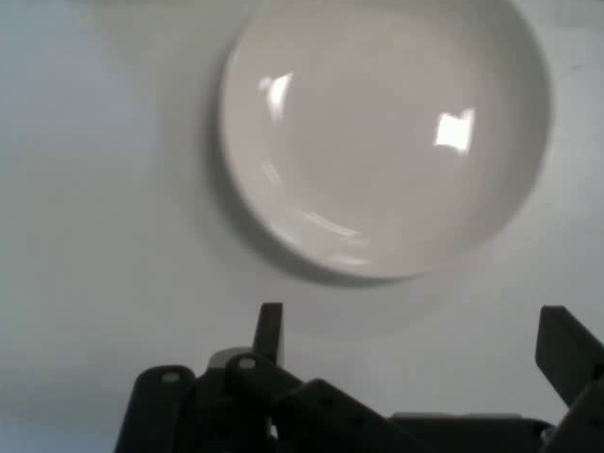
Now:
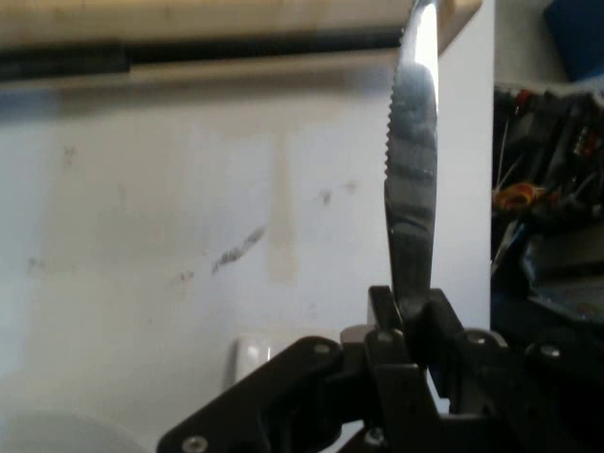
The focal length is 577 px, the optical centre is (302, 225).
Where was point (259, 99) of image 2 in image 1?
out of view
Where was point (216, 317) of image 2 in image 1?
out of view
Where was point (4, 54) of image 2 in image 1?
out of view
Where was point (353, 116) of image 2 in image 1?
out of view
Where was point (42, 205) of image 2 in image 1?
out of view
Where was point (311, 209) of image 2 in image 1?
out of view
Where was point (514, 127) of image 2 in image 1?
out of view
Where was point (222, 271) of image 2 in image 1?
out of view
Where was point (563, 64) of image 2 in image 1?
out of view
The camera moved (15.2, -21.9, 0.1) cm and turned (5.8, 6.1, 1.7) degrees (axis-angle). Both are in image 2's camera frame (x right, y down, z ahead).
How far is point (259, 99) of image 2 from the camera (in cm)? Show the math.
Match in image 1: out of view, so can't triangulate
Depth ~ 41.1 cm
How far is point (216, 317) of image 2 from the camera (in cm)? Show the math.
Match in image 1: out of view, so can't triangulate
Depth ~ 38.0 cm
